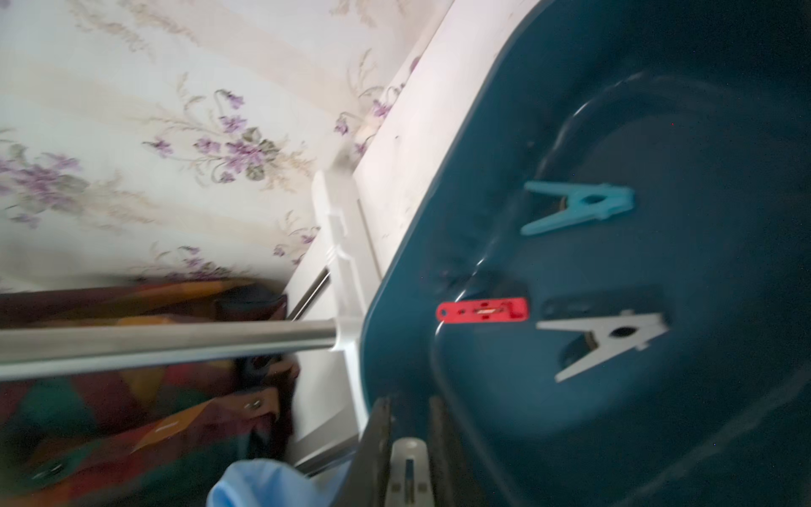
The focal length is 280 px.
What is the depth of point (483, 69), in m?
0.230
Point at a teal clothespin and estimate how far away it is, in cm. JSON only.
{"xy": [592, 201], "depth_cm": 15.0}
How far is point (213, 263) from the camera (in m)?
0.452
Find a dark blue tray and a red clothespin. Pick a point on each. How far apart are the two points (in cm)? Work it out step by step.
Dark blue tray: at (651, 96), depth ≈ 13.8 cm
Red clothespin: at (480, 310), depth ≈ 18.1 cm
Offset in the image plane ≈ 12.8 cm
Depth offset = 18.1 − 13.8 = 4.3 cm
Straight-line distance = √(offset in the image plane² + depth offset²) = √(12.8² + 4.3²) = 13.5 cm
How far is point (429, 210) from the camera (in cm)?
16.6
